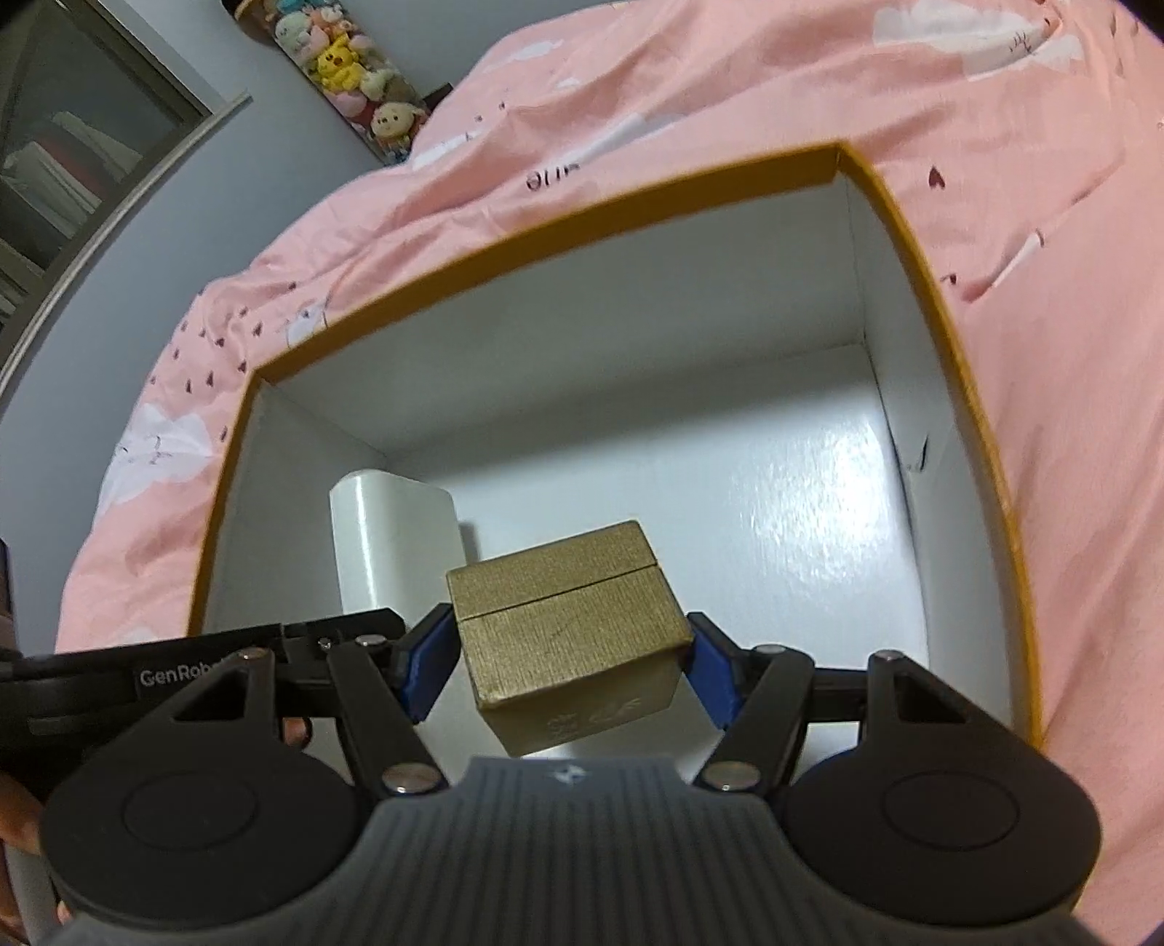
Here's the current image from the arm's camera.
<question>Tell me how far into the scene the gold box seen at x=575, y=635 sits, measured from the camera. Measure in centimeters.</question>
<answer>12.1</answer>
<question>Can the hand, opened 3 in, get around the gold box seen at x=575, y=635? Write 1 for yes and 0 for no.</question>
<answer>1</answer>
